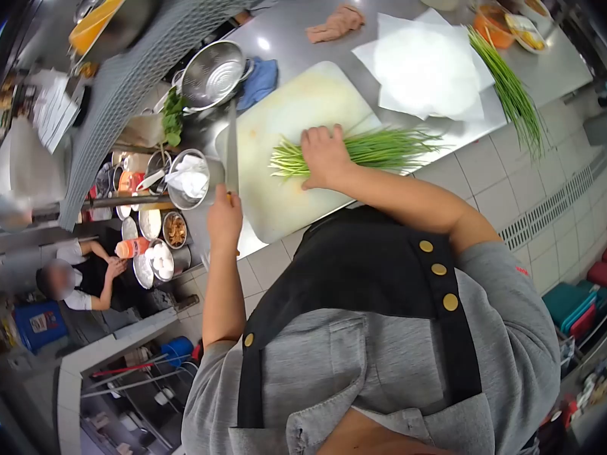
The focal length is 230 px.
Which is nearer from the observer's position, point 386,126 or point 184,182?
point 386,126

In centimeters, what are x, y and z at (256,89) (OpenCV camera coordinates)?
(-12.2, -36.4, 52.9)

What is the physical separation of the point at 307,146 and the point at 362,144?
0.11 meters

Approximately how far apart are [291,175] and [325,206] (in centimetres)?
10.4

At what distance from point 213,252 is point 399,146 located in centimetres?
44.0

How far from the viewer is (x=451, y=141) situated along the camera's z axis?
0.44 m

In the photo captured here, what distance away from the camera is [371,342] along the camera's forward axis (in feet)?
0.58

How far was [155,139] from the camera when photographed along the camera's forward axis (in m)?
0.57

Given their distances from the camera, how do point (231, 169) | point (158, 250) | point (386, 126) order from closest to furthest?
point (386, 126), point (231, 169), point (158, 250)

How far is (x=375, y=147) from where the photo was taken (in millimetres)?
448

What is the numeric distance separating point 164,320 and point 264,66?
190.8cm

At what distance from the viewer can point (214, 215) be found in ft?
1.46

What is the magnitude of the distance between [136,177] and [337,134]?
2.039 ft

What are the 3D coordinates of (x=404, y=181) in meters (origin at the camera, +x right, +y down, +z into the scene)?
(0.163, -0.075, 0.348)

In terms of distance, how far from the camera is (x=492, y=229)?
0.24 meters

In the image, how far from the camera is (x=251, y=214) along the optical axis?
1.902 feet

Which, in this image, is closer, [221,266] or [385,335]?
[385,335]

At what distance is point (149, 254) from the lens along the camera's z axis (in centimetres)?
71.9

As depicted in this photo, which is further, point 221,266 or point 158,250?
point 158,250

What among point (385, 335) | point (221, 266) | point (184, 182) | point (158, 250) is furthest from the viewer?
point (158, 250)

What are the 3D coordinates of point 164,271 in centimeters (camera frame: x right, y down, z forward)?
(-48.4, 15.5, 70.3)

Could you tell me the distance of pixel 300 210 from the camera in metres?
0.53

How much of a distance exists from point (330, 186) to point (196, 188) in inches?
15.05
